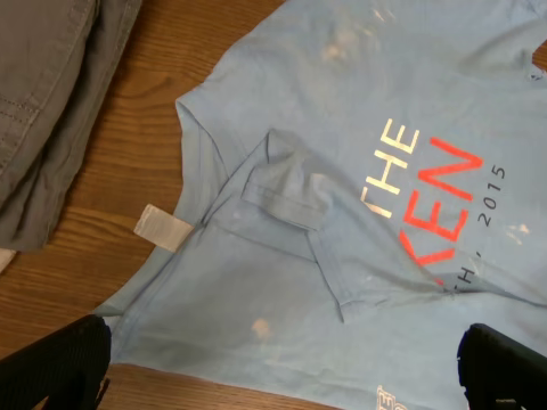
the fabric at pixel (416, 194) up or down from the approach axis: Down.
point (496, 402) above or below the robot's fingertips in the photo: Below.
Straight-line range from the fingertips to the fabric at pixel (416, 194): 27.2 cm.
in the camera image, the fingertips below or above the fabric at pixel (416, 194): Below.
